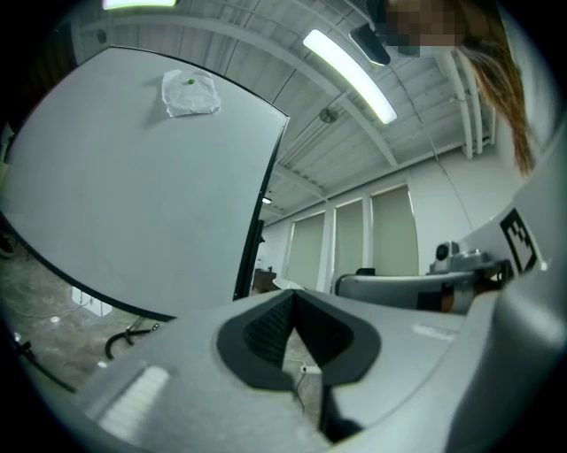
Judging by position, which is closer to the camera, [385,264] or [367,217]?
[385,264]

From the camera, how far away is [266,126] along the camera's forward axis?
0.447 meters

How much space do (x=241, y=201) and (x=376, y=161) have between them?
2291 mm

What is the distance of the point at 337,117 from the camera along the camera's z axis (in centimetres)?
102.9

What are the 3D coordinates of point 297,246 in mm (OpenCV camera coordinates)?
(291, 565, 3504)

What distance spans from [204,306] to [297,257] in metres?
3.204

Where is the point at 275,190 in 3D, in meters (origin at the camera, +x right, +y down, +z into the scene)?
(-0.254, -0.855, 3.226)

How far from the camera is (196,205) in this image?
11.31 inches

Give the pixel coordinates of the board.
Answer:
(142,194)

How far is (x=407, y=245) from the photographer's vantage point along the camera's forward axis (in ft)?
4.946

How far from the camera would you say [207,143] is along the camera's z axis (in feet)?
1.030

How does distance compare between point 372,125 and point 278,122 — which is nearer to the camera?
point 278,122

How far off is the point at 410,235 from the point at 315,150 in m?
1.891

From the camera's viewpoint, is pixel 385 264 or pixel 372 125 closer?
pixel 372 125

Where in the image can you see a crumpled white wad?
(190, 90)

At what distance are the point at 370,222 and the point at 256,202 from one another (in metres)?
2.215

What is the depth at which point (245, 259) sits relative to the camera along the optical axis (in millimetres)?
345

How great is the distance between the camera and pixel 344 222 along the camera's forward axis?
8.287 feet

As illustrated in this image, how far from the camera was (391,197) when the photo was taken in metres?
1.841
